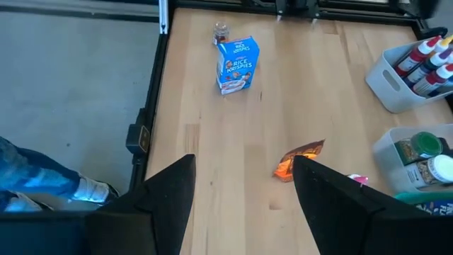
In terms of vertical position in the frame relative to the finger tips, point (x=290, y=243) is further down.
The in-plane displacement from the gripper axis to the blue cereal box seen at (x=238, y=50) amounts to 1.3 centimetres to the right and 3.6 centimetres up.
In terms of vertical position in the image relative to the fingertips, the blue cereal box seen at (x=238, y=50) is further up.
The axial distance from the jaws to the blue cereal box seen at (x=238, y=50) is 35.9 centimetres.
